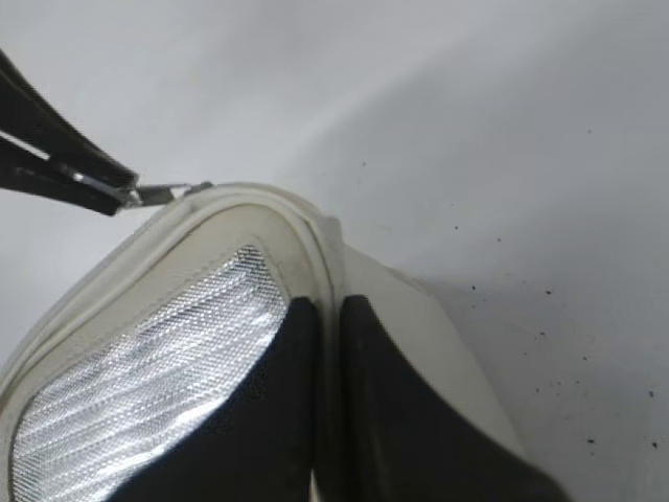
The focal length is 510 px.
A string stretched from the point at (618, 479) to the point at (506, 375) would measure 49 mm.
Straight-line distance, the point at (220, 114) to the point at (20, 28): 276 mm.
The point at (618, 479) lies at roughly 181 mm from the camera.
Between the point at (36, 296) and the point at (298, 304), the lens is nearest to the point at (298, 304).
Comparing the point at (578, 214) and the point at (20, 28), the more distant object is the point at (20, 28).
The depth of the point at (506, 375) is 206 mm.
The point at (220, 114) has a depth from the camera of 319 mm.
